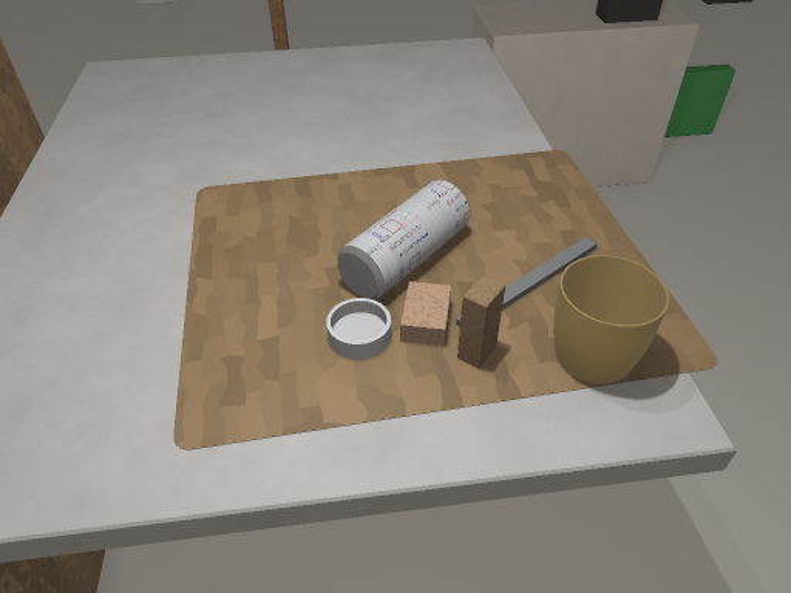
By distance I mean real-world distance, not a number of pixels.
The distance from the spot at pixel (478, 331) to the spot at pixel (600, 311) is 4.5 in.
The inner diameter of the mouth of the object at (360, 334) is 1.8 in.
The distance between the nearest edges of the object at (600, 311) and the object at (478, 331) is 1.5 in.
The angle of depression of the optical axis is 43 degrees.
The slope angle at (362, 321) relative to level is 0 degrees.
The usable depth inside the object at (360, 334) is 0.5 in.
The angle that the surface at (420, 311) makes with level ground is 0 degrees.
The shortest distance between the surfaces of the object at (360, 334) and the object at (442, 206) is 0.3 in.
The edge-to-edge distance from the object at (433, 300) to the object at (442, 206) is 0.3 in.
